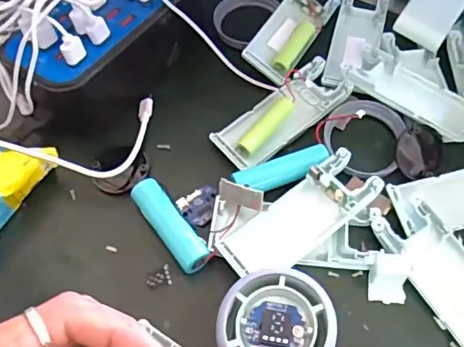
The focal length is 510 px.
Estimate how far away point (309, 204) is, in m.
0.306
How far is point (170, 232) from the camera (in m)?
0.312
